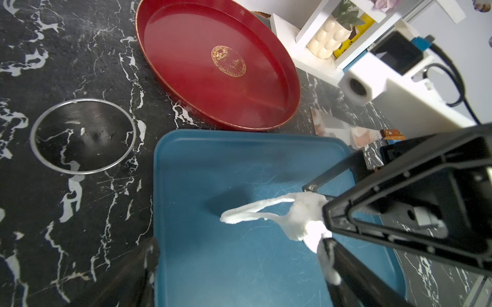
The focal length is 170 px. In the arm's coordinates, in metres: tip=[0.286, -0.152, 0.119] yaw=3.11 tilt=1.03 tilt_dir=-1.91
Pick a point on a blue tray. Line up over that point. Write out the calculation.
Blue tray: at (224, 264)
Spot straight below the gripper: (193, 246)
Gap right in the image ≈ 0.035 m
Gap up in the image ≈ -0.017 m
Image right, in the arm's axes = (cos(yaw), sin(yaw)) = (cos(3.11), sin(3.11)) = (-1.000, 0.032)
Image up, in the arm's axes = (-sin(yaw), cos(yaw)) = (-0.032, -1.000)
Move = gap right × image right + gap up × image up = 0.035 × (-1.000, 0.032) + (-0.017) × (-0.032, -1.000) = (-0.034, 0.018) m
Goal = tip + move = (0.286, -0.152) + (-0.034, 0.018) = (0.252, -0.134) m
Length of the move = √((-0.034)² + 0.018²) = 0.038 m
Lined up before moving (within 0.02 m)? 0.038 ≥ 0.02, so no
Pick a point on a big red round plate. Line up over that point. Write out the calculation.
Big red round plate: at (221, 63)
Spot straight below the gripper: (193, 246)
Gap right in the image ≈ 0.014 m
Gap up in the image ≈ 0.277 m
Image right, in the arm's axes = (cos(yaw), sin(yaw)) = (cos(3.11), sin(3.11)) = (-1.000, 0.032)
Image up, in the arm's axes = (-sin(yaw), cos(yaw)) = (-0.032, -1.000)
Move = gap right × image right + gap up × image up = 0.014 × (-1.000, 0.032) + 0.277 × (-0.032, -1.000) = (-0.023, -0.277) m
Goal = tip + move = (0.286, -0.152) + (-0.023, -0.277) = (0.263, -0.429) m
Length of the move = √((-0.023)² + (-0.277)²) = 0.278 m
Lined up before moving (within 0.02 m)? 0.278 ≥ 0.02, so no
